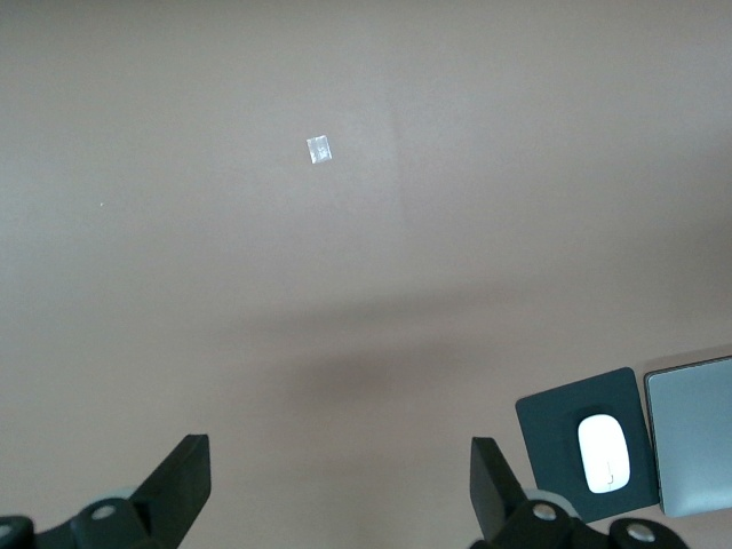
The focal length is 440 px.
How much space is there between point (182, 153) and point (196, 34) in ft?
0.45

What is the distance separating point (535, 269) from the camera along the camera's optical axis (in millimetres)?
560

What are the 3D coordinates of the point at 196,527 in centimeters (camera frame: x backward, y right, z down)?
(-61.3, -24.2, 34.6)

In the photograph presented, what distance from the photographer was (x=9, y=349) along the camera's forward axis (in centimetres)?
57.4

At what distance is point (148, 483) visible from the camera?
4.64 inches

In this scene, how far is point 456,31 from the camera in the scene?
51.6 centimetres

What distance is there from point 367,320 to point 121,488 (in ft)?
1.36

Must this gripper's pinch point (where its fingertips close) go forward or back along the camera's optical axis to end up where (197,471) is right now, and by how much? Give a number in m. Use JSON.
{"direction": "back", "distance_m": 0.024}

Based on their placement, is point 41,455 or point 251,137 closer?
point 251,137

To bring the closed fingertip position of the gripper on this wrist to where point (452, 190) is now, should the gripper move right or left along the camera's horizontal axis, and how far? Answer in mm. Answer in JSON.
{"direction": "right", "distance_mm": 112}

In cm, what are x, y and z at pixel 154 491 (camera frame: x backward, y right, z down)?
(-11.5, -5.6, 5.5)

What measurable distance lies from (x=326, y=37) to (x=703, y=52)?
1.461 ft

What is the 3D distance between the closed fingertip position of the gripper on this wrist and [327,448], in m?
0.47

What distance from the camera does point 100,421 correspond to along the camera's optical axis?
1.933 ft

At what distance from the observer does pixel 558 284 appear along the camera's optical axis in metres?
0.56

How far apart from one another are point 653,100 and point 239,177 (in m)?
0.51

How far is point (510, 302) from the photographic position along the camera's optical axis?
567 millimetres

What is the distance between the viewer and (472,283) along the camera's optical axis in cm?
56.3

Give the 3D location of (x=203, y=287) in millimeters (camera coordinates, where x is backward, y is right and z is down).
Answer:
(-563, -212, 10)

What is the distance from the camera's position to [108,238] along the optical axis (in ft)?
1.82

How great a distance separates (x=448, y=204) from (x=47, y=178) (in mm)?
496

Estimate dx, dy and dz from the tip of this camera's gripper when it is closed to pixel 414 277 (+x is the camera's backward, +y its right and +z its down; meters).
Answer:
(-0.398, 0.067, -0.065)

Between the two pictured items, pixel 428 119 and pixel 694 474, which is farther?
pixel 694 474

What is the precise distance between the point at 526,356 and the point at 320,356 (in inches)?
10.56
